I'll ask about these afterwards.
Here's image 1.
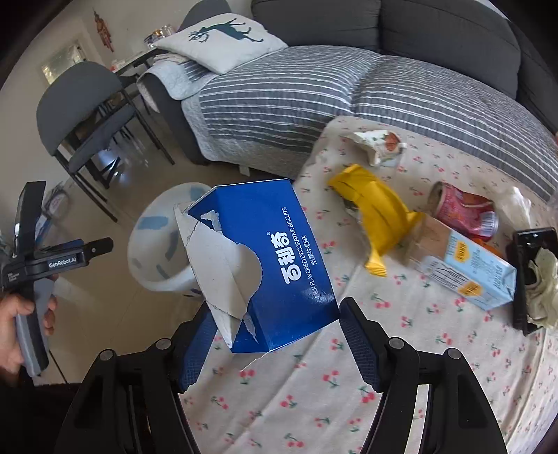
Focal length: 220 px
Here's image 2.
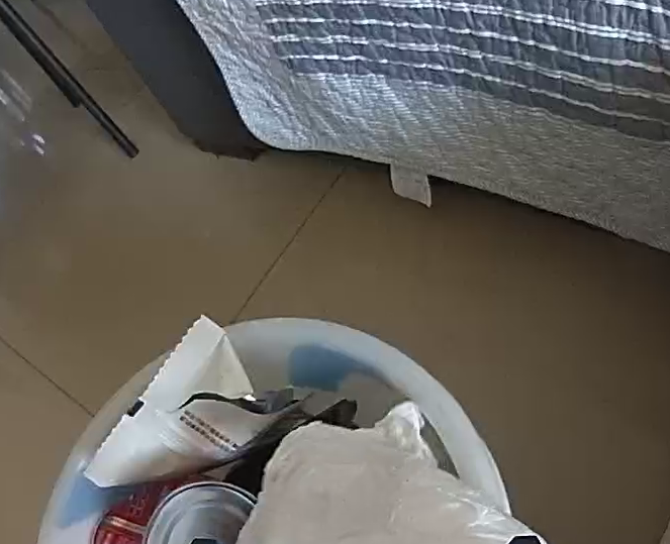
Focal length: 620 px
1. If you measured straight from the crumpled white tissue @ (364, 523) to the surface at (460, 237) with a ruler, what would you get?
Roughly 49.4 cm
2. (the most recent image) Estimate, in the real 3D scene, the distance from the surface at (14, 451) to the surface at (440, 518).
Roughly 73.2 cm
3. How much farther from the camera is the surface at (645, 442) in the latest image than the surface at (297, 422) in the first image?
28.4 cm
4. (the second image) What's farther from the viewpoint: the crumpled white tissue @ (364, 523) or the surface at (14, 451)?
The surface at (14, 451)
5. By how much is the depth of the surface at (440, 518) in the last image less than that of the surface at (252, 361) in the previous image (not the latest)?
3.9 cm
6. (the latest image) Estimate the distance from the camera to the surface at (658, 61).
Roughly 31.3 cm
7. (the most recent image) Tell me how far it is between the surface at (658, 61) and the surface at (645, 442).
Roughly 28.3 cm
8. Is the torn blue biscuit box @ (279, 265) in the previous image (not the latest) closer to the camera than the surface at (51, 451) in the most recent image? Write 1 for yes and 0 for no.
1
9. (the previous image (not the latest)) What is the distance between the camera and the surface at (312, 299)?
Roughly 10.4 cm
